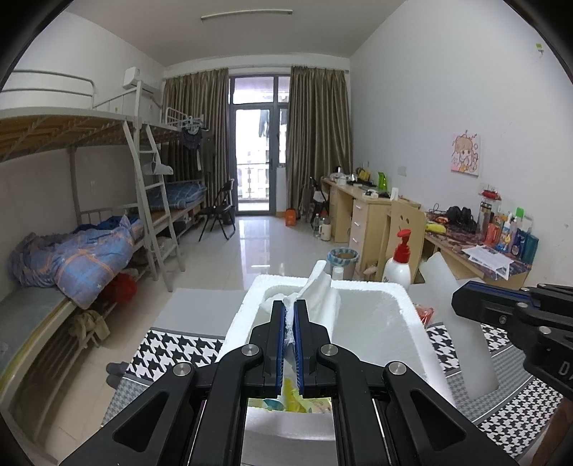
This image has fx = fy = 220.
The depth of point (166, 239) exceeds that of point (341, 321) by 1.86 metres.
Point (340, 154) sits 3.44 metres from the camera.
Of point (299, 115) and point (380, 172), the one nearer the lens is point (380, 172).
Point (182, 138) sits 2.29 metres from the camera.
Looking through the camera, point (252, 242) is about 2.76 metres away.
